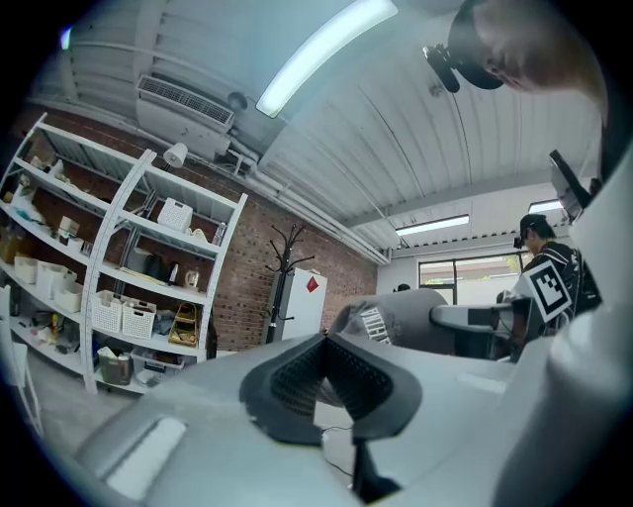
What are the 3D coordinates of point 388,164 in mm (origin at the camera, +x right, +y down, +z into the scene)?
(829, -1122, 1558)

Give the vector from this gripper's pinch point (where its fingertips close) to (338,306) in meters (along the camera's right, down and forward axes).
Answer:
(0.359, 0.920, 2.723)

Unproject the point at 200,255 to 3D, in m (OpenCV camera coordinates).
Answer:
(-1.350, -0.011, 1.422)

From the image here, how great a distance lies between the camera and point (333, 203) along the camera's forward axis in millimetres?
2503

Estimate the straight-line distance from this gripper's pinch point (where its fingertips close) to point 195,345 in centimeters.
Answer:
135.5

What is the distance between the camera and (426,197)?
1835 mm

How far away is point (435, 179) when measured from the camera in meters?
1.544

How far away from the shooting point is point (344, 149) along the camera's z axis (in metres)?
1.489

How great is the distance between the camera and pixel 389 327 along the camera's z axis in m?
0.182

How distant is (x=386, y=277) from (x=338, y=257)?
1.803 meters

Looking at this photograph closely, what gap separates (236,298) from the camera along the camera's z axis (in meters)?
1.645

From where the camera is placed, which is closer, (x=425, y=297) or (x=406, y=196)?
(x=425, y=297)

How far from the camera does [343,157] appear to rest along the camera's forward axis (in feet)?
5.290

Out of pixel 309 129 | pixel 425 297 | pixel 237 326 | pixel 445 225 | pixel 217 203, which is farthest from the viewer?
pixel 445 225

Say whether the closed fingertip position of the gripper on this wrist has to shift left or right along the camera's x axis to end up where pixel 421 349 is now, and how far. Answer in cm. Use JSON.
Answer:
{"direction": "right", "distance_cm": 12.6}

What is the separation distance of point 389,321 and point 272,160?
89.09 inches

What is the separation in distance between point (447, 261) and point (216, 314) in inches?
184.33

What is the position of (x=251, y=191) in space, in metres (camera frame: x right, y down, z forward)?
(-0.969, -0.929, 1.913)

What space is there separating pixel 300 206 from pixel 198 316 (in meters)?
1.840

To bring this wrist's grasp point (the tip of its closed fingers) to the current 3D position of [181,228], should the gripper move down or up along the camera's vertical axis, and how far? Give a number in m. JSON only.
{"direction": "up", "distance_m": 0.284}

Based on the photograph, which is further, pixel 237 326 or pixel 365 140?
pixel 237 326

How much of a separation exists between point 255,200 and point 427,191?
2.465m

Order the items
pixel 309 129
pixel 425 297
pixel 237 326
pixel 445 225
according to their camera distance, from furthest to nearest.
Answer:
pixel 445 225, pixel 237 326, pixel 309 129, pixel 425 297

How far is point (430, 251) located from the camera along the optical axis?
3.139 meters

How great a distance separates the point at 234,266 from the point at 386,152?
88.04 inches

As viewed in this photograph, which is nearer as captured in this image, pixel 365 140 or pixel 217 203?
pixel 217 203

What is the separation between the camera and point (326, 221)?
8.101 ft
